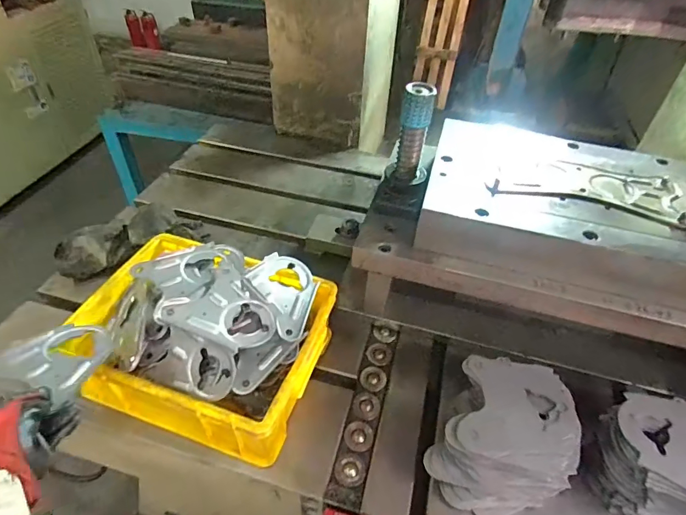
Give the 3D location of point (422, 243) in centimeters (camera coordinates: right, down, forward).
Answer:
(12.5, -2.2, 66.9)

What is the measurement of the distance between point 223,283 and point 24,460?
0.31 metres

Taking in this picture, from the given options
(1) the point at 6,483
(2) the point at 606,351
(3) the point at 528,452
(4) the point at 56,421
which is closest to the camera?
(1) the point at 6,483

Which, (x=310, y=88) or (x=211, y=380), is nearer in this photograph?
(x=211, y=380)

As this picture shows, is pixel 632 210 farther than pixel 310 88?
No

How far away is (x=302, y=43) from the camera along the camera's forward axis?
1124 mm

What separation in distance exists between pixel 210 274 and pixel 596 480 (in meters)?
0.64

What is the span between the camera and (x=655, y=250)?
59.7 cm

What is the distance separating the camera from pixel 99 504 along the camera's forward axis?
153.1 cm

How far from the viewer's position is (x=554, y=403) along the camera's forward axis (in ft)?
1.85

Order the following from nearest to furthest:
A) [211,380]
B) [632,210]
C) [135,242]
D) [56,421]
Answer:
[56,421] < [211,380] < [632,210] < [135,242]

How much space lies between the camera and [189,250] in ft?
2.22

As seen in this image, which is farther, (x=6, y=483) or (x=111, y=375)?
(x=111, y=375)

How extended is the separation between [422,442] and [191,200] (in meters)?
0.76

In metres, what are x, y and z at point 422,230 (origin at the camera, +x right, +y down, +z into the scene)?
(0.122, -0.042, 0.659)

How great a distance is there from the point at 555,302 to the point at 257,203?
70.5cm

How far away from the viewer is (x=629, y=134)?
2.12 meters

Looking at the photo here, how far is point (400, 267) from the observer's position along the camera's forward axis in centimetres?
68.0

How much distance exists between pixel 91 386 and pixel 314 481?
365 mm

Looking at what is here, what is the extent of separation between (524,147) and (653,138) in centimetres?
106.0

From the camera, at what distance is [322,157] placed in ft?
4.14

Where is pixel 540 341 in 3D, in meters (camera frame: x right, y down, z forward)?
(0.387, 0.165, 0.839)

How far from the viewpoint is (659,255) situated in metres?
0.59
